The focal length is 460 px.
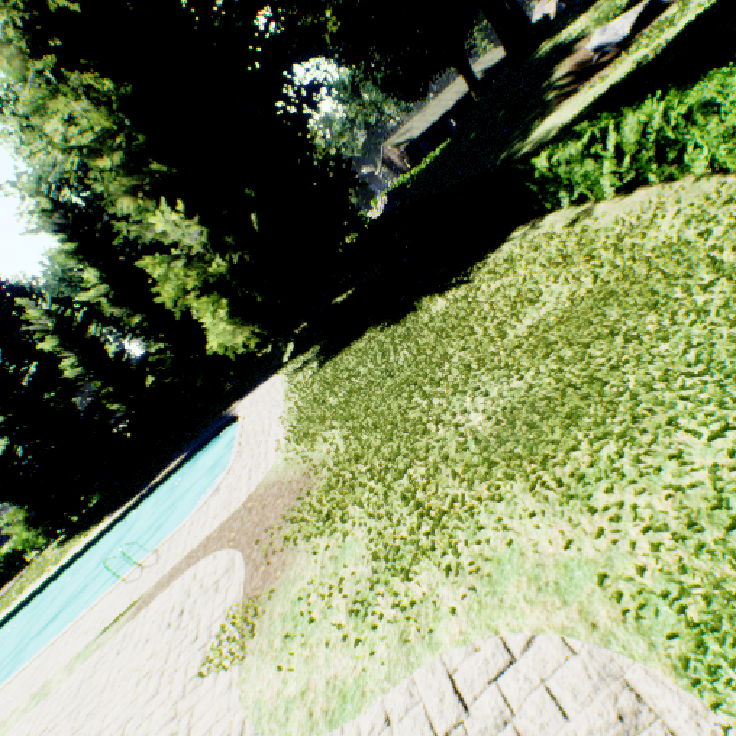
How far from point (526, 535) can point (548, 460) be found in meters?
1.15

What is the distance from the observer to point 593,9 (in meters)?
28.7

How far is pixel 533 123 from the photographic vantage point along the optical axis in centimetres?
2497

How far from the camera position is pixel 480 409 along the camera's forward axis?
8.49 metres

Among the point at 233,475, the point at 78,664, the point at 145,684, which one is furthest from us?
the point at 233,475

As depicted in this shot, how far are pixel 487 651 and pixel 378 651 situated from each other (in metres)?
1.63

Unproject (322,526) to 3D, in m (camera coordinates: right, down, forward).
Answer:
(-0.88, 3.14, 9.09)

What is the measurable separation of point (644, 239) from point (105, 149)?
19813 millimetres

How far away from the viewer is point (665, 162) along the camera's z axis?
10.6 meters

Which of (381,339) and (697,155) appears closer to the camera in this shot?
(697,155)

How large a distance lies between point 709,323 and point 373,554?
5.90 metres

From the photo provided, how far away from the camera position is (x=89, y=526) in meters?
28.6

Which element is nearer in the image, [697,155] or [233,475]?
[697,155]

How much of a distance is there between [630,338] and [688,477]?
113 inches

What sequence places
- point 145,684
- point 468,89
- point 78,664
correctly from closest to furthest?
point 145,684 < point 78,664 < point 468,89

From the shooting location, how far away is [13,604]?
1016 inches

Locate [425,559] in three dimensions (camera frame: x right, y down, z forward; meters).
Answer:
(0.82, 2.72, 6.45)

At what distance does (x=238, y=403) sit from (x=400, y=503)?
65.8 ft

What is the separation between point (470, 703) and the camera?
445 centimetres

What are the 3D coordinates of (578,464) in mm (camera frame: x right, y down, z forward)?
(2709, 1247, 5800)

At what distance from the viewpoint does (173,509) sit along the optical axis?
25560 millimetres

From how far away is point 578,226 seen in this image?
12.0 metres
